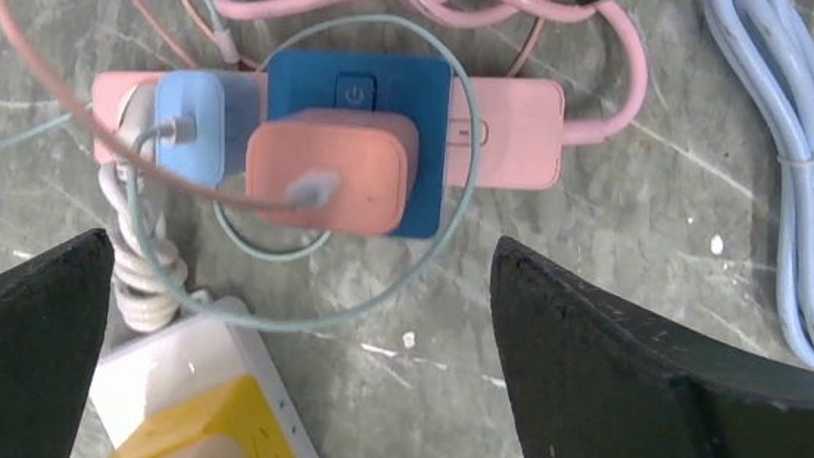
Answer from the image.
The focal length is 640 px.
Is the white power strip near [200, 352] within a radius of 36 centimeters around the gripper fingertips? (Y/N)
Y

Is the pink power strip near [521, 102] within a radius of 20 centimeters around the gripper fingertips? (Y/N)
Y

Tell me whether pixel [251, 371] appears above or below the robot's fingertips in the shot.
below

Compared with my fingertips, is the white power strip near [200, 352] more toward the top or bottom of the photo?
bottom

